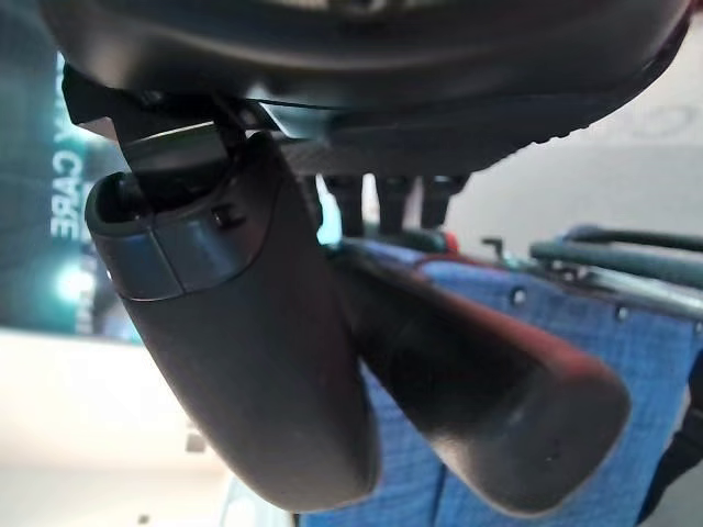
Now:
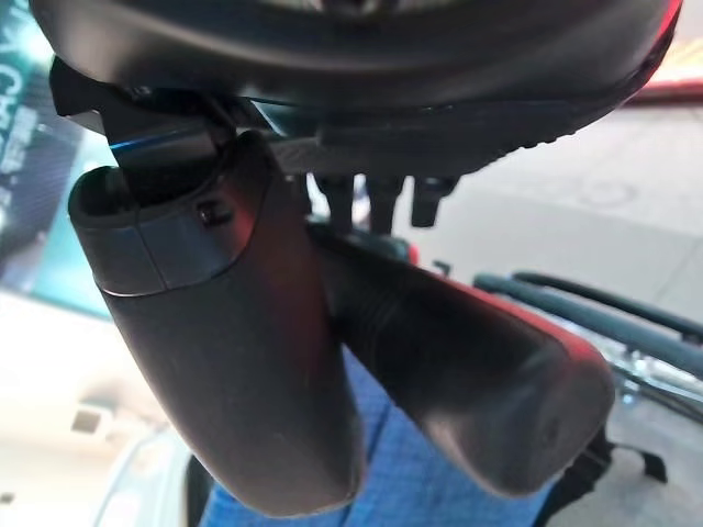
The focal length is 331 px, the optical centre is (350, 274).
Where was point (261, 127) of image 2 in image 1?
on the gripper
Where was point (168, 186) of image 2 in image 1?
on the gripper
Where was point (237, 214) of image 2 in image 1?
moved
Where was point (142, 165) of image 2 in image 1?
on the gripper
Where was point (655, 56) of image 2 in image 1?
on the gripper
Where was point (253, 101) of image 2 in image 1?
on the gripper
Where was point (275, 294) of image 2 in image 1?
moved
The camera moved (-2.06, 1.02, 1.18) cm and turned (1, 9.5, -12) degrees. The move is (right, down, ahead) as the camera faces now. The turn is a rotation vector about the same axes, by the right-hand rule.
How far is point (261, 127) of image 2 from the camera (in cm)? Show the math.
Same point in image 1: it moves with the camera, so can't triangulate
Depth ~ 6.0 cm
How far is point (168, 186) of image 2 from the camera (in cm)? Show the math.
Same point in image 1: it moves with the camera, so can't triangulate
Depth ~ 5.6 cm
